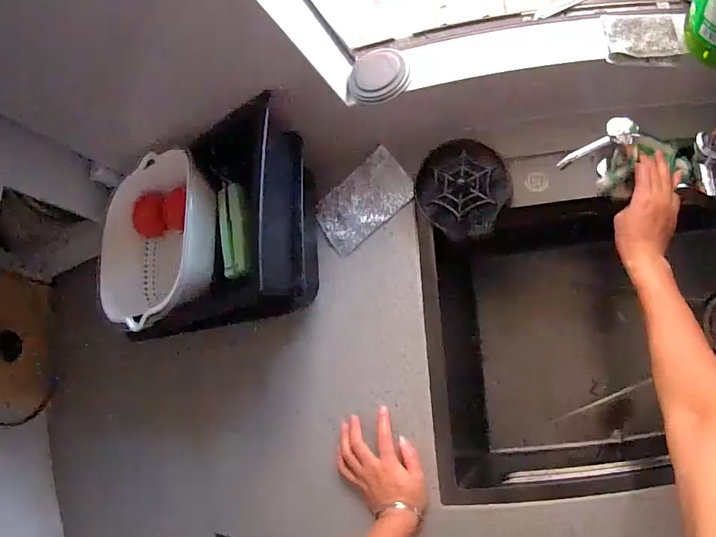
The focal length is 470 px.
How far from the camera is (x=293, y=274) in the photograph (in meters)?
0.555

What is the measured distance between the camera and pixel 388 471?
538mm

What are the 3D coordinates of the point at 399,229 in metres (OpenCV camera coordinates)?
(0.056, -0.052, 0.625)

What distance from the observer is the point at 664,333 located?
37.7 centimetres

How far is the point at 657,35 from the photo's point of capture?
0.411 m

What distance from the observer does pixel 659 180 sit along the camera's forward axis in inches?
18.16

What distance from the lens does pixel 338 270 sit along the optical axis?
2.125ft

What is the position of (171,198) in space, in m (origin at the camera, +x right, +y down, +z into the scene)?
(-0.264, -0.096, 0.612)

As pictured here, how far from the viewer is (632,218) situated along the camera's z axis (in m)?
0.456

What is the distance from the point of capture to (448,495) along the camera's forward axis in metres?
0.529

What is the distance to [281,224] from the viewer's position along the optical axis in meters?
0.563

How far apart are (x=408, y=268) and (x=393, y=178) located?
0.128 meters

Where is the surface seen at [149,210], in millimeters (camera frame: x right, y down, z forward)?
(-310, -84, 635)
